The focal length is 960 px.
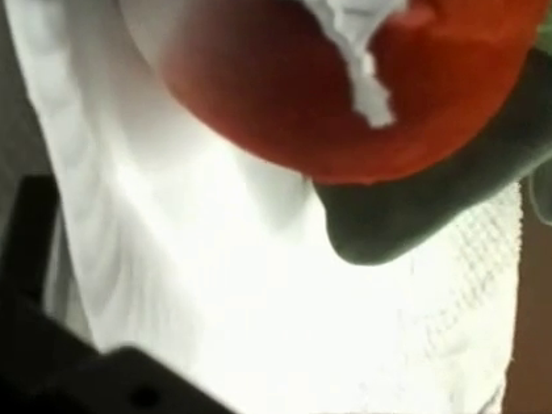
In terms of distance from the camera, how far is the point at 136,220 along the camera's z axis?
193 mm

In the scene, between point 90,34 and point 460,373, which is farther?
point 460,373

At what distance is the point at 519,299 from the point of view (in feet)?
1.332

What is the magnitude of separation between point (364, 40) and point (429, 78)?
13mm

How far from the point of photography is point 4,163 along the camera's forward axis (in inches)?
6.25

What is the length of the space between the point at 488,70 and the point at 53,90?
0.235ft

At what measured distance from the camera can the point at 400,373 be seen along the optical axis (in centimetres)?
32.5

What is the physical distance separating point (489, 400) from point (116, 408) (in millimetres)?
313

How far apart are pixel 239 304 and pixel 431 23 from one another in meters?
0.110

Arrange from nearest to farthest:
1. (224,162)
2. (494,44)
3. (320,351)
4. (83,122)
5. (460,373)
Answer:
1. (494,44)
2. (83,122)
3. (224,162)
4. (320,351)
5. (460,373)

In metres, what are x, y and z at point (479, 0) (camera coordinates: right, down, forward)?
(0.029, -0.030, 0.143)

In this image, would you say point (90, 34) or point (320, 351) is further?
point (320, 351)

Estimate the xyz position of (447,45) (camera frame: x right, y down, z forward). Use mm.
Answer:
(25, -24, 144)

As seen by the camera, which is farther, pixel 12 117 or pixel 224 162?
pixel 224 162

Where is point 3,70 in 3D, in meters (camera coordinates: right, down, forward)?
(-0.046, -0.023, 0.156)

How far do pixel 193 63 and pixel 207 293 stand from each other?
0.076 m

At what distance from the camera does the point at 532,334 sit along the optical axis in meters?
0.411

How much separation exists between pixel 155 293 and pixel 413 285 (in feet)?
0.463

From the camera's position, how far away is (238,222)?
0.750 ft

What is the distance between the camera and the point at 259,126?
0.519 feet

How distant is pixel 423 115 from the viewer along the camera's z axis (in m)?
0.151

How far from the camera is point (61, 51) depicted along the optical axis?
0.165 metres

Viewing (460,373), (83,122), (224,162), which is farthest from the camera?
(460,373)
